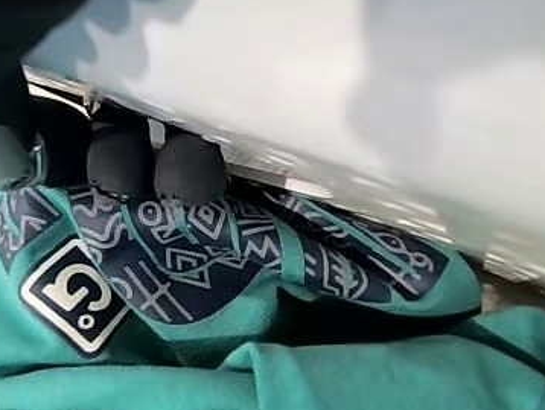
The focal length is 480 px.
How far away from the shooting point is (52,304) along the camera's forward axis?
105 millimetres

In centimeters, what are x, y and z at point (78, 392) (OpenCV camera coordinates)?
(-4.2, 4.1, 10.0)

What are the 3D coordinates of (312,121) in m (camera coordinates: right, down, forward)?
(0.005, -0.011, 0.064)

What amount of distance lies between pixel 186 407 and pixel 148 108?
60 millimetres

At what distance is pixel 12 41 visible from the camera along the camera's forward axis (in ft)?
0.226

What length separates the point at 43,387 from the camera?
10.1cm

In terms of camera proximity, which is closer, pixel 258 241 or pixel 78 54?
pixel 78 54

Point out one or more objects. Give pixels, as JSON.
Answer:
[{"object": "teal patterned garment", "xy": [264, 403]}]

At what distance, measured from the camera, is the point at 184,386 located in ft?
0.322

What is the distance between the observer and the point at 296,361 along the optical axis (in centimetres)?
9.8

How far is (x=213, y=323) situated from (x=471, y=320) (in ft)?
0.192

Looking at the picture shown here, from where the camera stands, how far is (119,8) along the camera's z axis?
0.232 ft

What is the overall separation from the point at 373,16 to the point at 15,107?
65mm

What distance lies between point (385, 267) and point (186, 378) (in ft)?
0.167

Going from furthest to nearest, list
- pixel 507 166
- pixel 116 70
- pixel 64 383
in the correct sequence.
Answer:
pixel 64 383 > pixel 116 70 > pixel 507 166

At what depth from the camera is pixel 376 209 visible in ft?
0.349

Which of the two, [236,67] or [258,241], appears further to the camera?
[258,241]

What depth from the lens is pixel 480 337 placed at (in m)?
0.112
